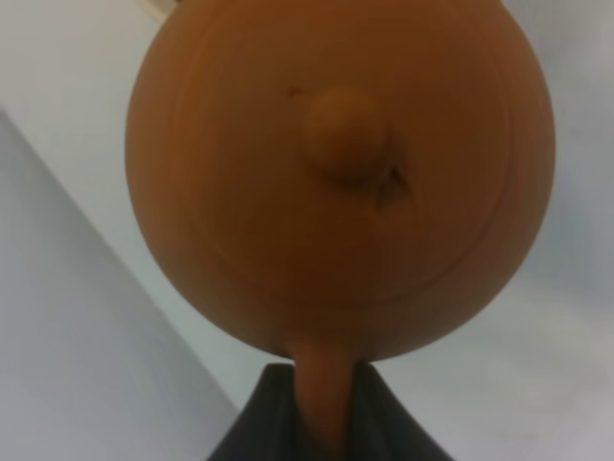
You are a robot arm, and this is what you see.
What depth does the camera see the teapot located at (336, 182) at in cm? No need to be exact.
Approx. 9 cm.
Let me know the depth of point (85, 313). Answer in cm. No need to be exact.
Approx. 34 cm.
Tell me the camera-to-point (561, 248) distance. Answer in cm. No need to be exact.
Approx. 21 cm.
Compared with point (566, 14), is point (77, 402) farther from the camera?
Yes.
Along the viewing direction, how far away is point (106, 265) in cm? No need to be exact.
Approx. 35 cm.
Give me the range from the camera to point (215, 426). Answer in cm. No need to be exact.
Approx. 37 cm.
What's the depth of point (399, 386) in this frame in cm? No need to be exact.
Approx. 31 cm.
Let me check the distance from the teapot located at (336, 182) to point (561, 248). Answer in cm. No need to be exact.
Approx. 15 cm.
